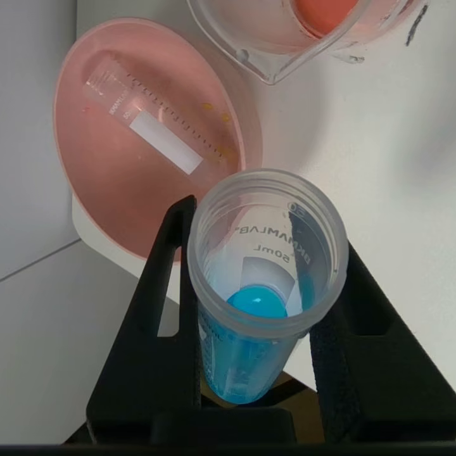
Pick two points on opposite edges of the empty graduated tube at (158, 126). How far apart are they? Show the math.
Physical span: about 2.9 cm
Opposite edges: (147, 141), (174, 108)
Span in pixels = sqrt((174 - 147)^2 + (141 - 108)^2) = 43 px
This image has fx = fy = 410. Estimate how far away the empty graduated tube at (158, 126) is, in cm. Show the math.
Distance from the camera = focal length * physical span / span in pixels = 410 * 2.9 / 43 = 27.7 cm
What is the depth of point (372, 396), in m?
0.066
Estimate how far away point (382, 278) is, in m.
0.282
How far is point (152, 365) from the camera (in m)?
0.073
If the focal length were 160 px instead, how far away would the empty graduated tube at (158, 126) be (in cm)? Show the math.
Distance from the camera = focal length * physical span / span in pixels = 160 * 2.9 / 43 = 10.8 cm
